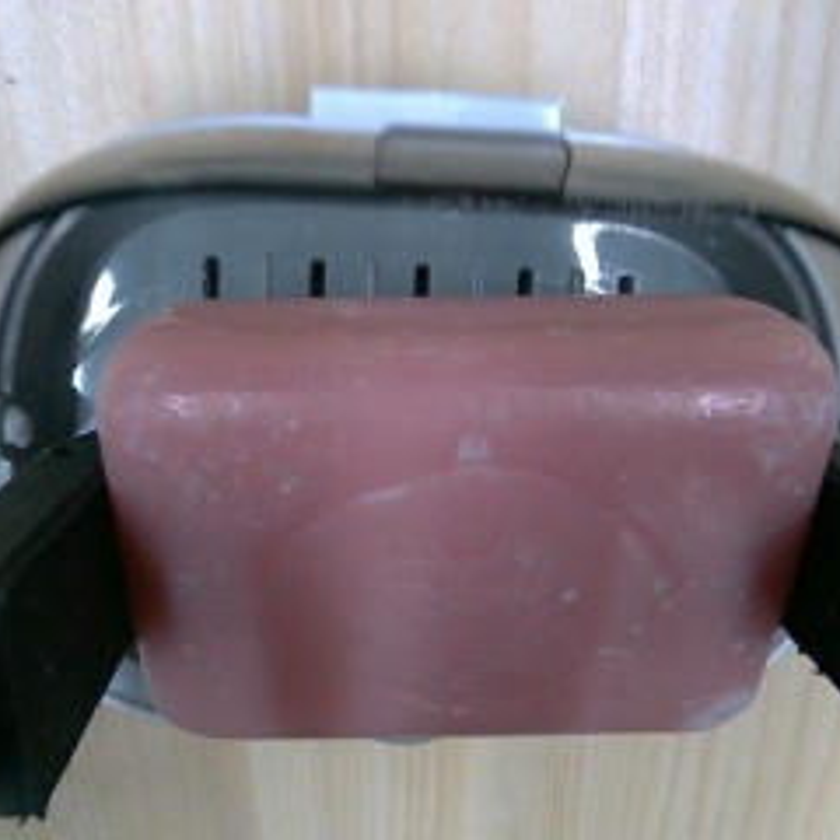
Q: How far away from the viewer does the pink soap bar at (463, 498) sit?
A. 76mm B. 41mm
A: A
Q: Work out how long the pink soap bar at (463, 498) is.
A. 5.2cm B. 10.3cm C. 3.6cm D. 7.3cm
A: D
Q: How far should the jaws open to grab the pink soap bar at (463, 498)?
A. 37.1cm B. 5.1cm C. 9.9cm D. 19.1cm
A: B
